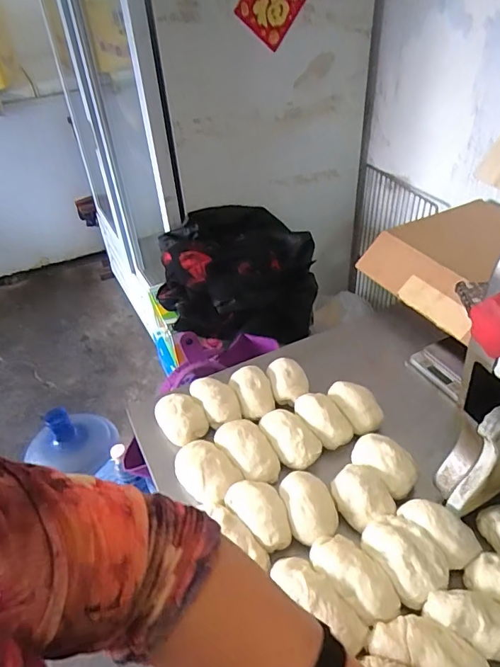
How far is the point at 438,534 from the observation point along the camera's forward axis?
1.582 ft

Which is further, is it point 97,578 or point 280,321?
point 280,321

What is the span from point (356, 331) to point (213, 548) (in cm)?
53.8

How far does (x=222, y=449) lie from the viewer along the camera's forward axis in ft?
1.974

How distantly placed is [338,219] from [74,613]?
1279 mm

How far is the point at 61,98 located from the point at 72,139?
0.179 metres

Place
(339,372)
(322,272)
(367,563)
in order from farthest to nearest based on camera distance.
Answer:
(322,272)
(339,372)
(367,563)

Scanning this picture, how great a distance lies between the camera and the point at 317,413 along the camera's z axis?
60.7 cm

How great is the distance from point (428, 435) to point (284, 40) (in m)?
0.905

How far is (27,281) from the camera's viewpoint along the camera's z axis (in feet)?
7.723

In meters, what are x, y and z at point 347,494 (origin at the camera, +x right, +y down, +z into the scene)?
(0.109, 0.181, 0.529)

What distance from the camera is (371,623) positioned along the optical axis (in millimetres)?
443

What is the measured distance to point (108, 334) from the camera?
2128 millimetres

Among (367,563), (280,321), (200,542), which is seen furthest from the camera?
(280,321)

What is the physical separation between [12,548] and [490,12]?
3.545ft

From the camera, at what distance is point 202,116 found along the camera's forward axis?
1006 millimetres

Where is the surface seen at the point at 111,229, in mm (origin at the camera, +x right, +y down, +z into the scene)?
(-646, -484, 2197)

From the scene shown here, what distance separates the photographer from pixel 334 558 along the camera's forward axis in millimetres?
471

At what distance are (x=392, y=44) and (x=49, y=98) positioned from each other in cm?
136.9

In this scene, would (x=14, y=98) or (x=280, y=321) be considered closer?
(x=280, y=321)

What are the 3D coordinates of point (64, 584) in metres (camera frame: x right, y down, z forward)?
(-0.096, 0.130, 0.244)

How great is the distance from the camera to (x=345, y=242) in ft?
4.721

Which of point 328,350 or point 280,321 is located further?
point 280,321
